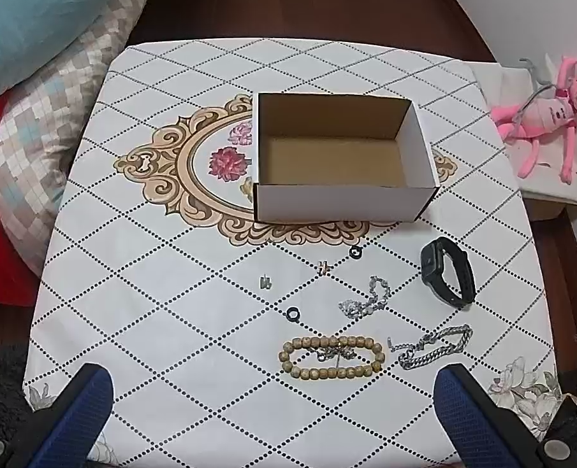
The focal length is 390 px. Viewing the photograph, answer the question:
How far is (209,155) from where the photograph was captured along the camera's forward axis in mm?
438

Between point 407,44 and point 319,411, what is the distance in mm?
1322

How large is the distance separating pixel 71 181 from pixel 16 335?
591 millimetres

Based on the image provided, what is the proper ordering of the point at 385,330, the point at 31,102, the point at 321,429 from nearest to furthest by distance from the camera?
the point at 321,429 < the point at 385,330 < the point at 31,102

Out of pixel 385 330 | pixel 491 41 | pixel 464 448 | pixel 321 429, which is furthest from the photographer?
pixel 491 41

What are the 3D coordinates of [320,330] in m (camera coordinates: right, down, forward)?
(0.030, 0.090, 0.359)

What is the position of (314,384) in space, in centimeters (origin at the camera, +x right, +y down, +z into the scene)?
(2.4, 13.7, 33.7)

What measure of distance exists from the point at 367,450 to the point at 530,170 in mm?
765

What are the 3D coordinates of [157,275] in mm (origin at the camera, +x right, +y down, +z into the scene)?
(-129, 41, 372)

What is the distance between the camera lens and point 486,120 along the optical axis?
1.640ft

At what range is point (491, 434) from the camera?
7.4 centimetres

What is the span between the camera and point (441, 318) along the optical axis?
1.220 feet

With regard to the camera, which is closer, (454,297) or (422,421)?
(422,421)

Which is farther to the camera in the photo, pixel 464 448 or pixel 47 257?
pixel 47 257

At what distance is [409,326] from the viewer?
0.37 metres

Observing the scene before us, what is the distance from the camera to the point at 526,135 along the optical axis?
841 mm

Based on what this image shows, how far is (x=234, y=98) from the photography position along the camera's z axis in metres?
0.48

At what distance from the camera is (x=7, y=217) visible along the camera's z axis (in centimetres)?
40.3

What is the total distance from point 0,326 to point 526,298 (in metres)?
1.05

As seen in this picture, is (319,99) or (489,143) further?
(489,143)

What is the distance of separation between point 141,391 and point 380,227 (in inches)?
11.52

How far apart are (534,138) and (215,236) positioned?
87.4 centimetres

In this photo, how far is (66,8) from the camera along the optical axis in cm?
43.8
